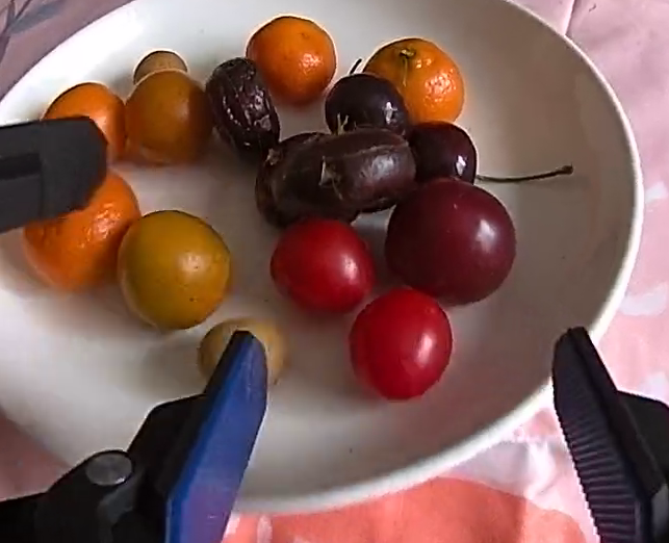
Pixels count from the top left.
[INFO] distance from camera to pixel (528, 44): 0.24 metres
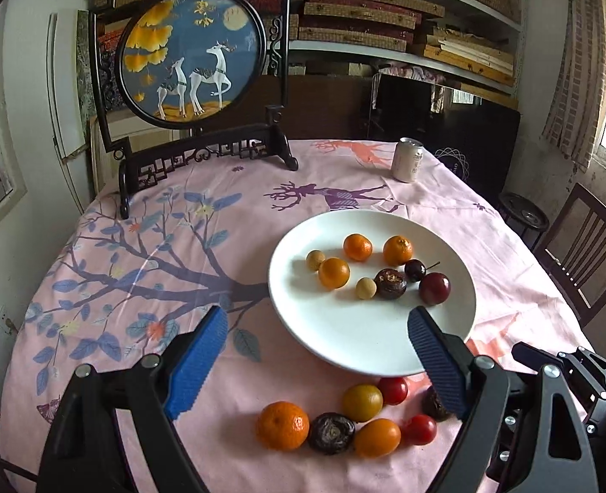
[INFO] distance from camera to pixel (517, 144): 1.11 metres
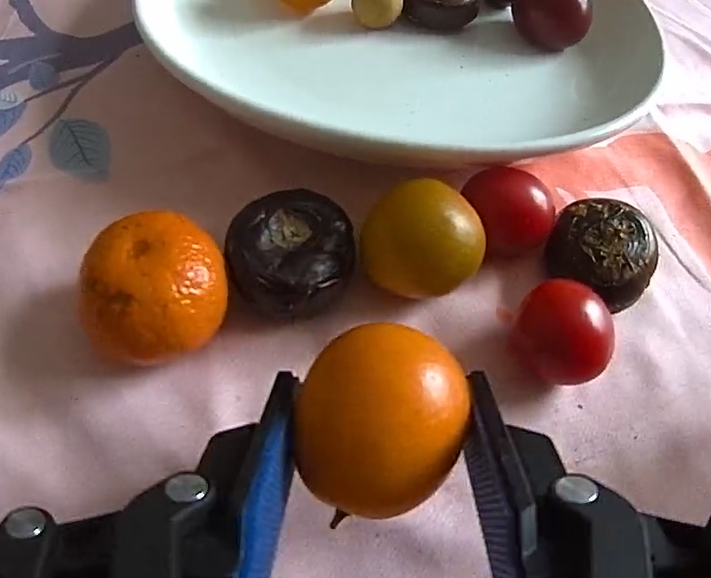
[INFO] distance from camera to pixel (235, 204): 0.19 metres
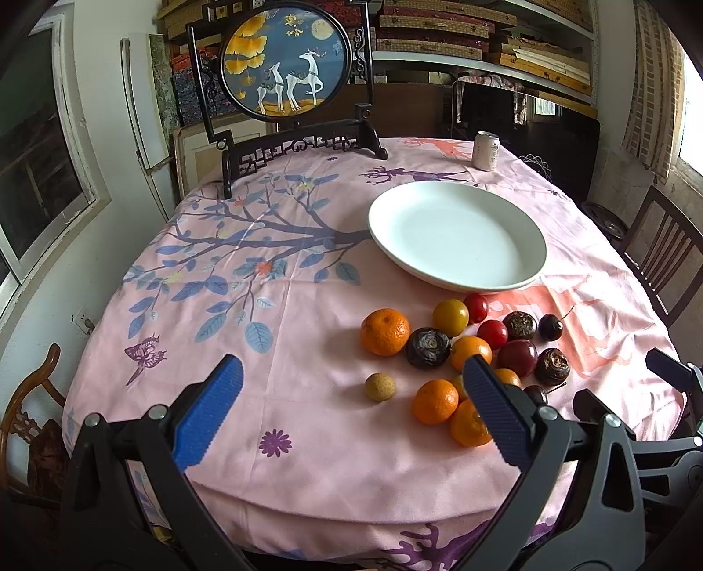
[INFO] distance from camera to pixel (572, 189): 1.10 metres
